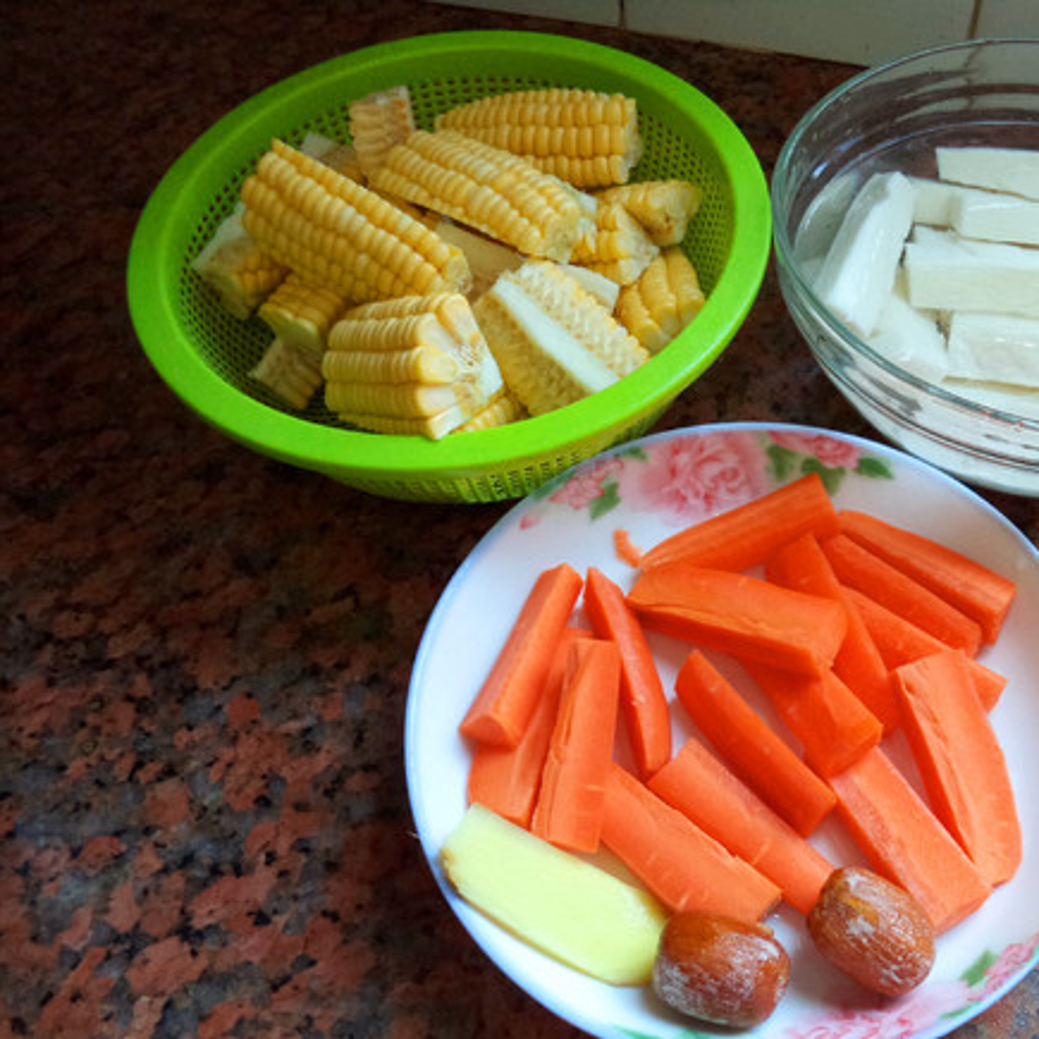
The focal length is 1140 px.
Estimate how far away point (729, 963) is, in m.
0.288
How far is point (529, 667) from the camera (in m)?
0.353
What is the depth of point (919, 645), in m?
0.369
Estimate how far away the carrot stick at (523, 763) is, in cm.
33.8
